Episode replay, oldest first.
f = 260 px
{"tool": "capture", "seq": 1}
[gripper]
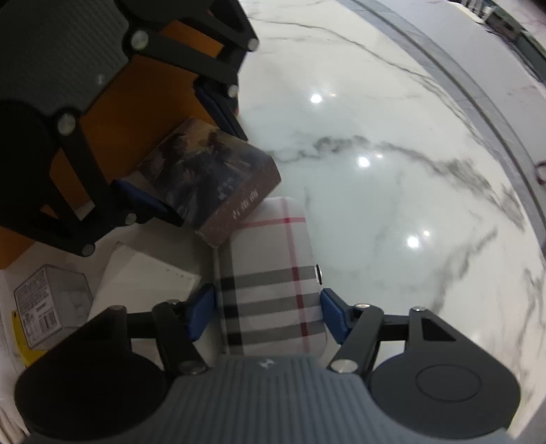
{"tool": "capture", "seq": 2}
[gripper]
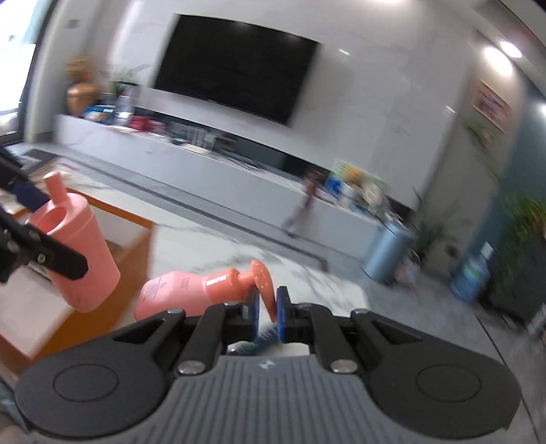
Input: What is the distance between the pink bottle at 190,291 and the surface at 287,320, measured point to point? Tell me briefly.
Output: They're about 7 centimetres apart.
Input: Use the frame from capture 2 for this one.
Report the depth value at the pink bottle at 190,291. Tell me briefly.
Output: The pink bottle at 190,291 sits about 14 centimetres away.
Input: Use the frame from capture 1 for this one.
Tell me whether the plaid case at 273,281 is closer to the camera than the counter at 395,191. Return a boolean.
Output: True
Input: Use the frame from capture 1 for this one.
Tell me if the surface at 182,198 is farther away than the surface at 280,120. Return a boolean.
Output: False
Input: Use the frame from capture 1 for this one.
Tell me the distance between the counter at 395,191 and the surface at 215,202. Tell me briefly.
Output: Close to 13 centimetres.
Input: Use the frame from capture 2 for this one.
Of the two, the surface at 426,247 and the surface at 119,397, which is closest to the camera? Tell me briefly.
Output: I'd say the surface at 119,397.
